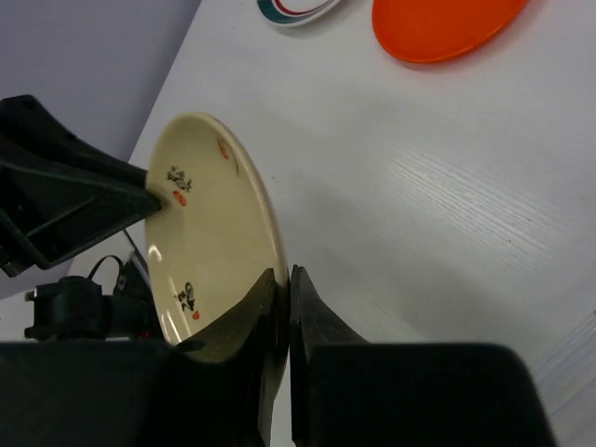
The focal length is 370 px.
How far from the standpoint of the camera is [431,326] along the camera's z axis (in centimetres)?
30.4

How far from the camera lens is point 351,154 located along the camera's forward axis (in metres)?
0.380

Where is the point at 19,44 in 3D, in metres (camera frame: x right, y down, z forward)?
(-0.408, -0.265, 0.530)

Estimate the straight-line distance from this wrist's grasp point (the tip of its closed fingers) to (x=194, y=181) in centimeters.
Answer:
8.2

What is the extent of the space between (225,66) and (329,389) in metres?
0.575

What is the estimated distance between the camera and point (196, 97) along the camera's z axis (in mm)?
572

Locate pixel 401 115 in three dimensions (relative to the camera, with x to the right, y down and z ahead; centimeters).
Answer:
(9.7, -10.5, 35.1)

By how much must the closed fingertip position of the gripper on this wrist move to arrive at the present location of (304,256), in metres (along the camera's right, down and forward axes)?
(0.011, 0.013, 0.247)

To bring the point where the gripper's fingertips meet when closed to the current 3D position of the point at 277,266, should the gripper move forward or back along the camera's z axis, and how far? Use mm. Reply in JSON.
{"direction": "back", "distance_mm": 20}

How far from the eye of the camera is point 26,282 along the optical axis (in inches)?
28.70

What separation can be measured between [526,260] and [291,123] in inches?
11.27

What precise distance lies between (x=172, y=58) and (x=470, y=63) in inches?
21.29

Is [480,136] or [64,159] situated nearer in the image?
[64,159]

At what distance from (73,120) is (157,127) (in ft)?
0.468

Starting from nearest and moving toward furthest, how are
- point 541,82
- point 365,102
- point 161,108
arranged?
1. point 541,82
2. point 365,102
3. point 161,108

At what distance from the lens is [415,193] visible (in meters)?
0.330

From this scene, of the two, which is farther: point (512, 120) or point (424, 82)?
point (424, 82)

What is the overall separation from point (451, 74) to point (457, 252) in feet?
0.527

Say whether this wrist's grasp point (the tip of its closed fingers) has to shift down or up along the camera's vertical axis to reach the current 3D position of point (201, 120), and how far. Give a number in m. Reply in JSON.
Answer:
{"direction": "up", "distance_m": 0.067}

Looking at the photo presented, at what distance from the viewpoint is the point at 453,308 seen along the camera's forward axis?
0.296 meters

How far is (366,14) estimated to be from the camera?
39.6 cm

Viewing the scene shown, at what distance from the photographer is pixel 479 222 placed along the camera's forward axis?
11.57 inches

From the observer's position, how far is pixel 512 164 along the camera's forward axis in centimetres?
28.5

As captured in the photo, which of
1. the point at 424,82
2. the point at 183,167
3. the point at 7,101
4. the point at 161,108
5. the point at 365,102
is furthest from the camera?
the point at 161,108

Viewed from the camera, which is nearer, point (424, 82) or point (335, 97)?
point (424, 82)

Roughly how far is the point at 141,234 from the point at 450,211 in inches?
19.65

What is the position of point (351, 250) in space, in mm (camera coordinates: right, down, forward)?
(51, 23, 363)
